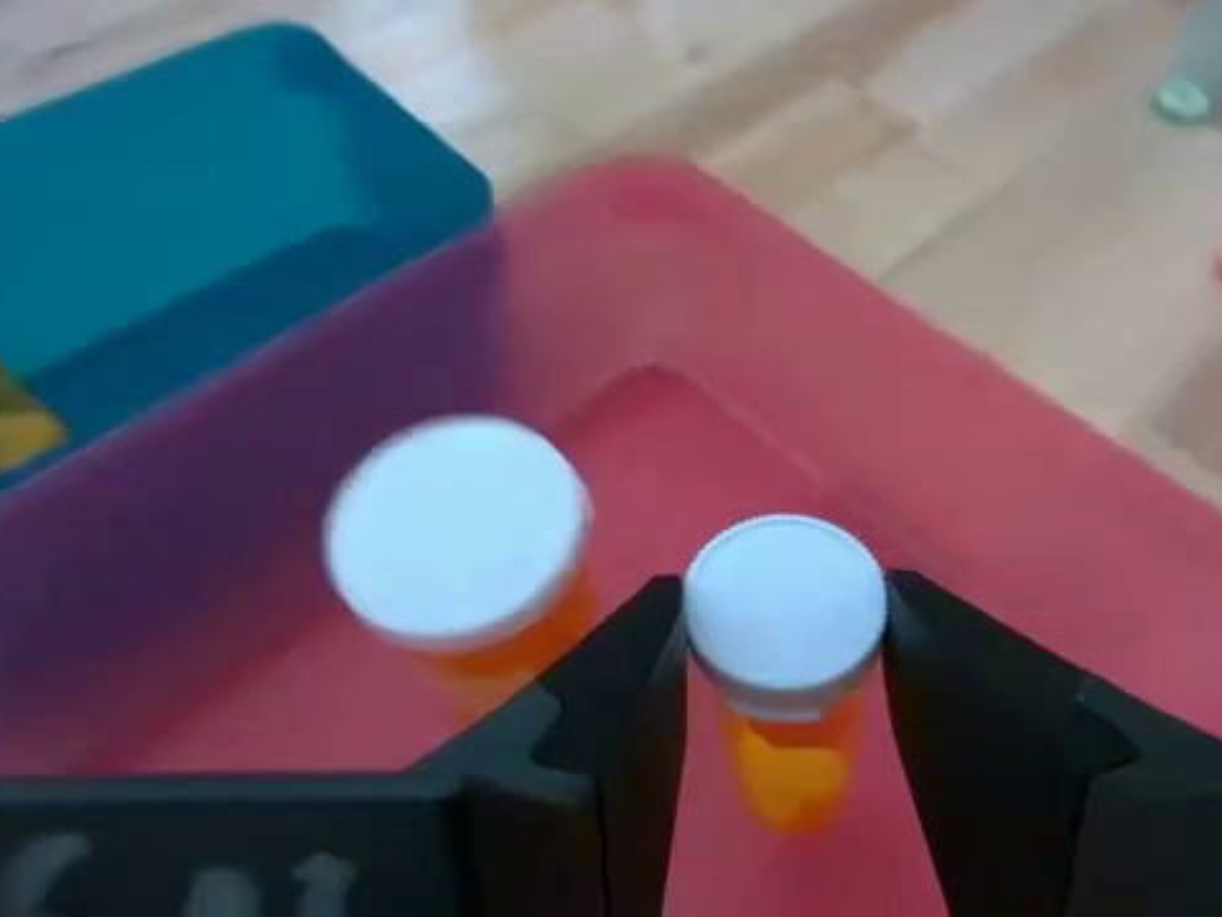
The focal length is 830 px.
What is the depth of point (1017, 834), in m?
0.068
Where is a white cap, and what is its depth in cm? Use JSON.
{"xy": [456, 520], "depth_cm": 14.4}
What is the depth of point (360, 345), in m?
0.185
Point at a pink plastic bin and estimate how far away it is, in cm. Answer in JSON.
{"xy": [637, 319], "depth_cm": 24.4}
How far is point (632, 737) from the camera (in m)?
0.068
